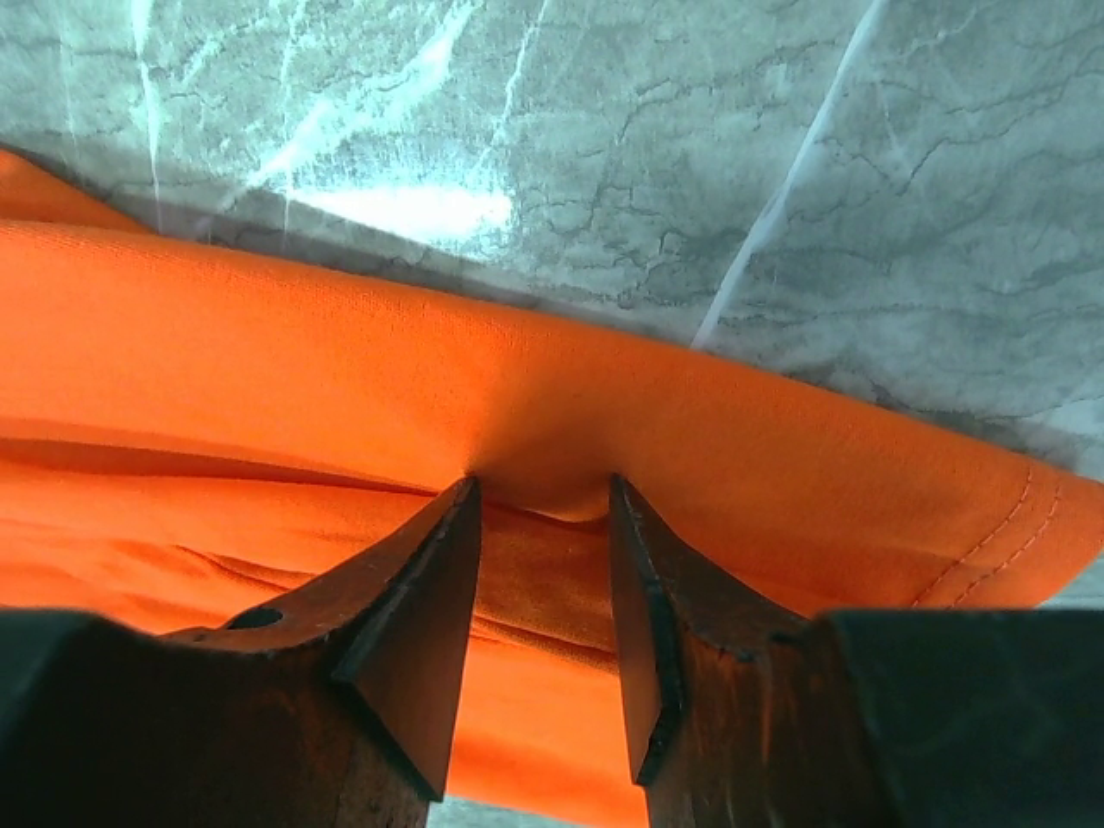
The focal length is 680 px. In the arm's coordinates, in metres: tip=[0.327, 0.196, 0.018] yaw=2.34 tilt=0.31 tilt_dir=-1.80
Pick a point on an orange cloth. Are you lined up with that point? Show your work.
Orange cloth: at (225, 418)
Spot straight below the gripper: (541, 494)
Offset right in the picture ≈ -0.067 m
Offset up in the picture ≈ 0.017 m
Picture right, in the arm's axes = (cos(yaw), sin(yaw)) = (cos(2.34), sin(2.34)) = (-0.696, 0.718)
Picture up, in the arm's axes = (-sin(yaw), cos(yaw)) = (-0.718, -0.696)
Move = offset right × picture right + offset up × picture up = -0.067 × (-0.696, 0.718) + 0.017 × (-0.718, -0.696) = (0.034, -0.060) m
Goal = tip + move = (0.327, 0.196) + (0.034, -0.060) = (0.361, 0.136) m
Distance to move = √(0.034² + (-0.060)²) = 0.069 m
Lined up (within 0.02 m)? 0.069 ≥ 0.02, so no
